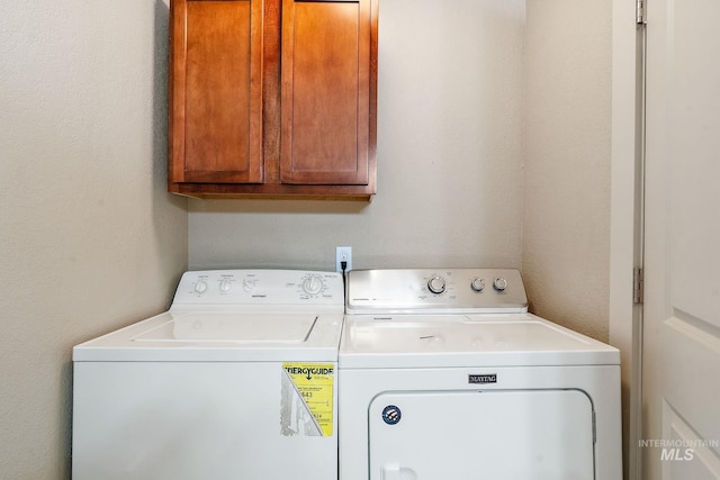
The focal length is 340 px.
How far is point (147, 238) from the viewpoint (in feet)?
4.25

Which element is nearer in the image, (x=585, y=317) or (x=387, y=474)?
(x=387, y=474)

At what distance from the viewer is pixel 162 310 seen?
4.62 ft

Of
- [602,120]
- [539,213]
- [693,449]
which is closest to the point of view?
[693,449]

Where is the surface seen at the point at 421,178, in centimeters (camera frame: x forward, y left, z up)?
(164, -29, 30)

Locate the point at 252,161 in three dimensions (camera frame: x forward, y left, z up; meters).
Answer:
(1.30, 0.41, 0.30)

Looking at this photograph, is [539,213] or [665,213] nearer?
[665,213]

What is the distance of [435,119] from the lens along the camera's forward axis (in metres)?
1.63

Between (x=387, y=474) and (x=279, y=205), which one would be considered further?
(x=279, y=205)

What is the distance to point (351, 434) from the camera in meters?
0.86

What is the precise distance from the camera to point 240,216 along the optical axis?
1.65m

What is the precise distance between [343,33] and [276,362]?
117 cm

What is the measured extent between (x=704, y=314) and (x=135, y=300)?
162 cm

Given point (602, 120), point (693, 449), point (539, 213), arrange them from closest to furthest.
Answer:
point (693, 449), point (602, 120), point (539, 213)

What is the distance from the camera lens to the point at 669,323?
85 centimetres

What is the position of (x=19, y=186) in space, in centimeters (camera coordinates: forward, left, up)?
(81, 80, 13)

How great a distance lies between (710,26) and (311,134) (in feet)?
3.58

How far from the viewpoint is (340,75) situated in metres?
1.28

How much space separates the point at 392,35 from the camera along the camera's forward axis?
1.62 metres

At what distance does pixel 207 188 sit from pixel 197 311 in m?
0.50

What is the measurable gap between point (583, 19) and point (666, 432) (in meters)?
1.29

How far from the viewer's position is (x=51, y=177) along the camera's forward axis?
2.91 feet

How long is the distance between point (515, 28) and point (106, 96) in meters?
1.73
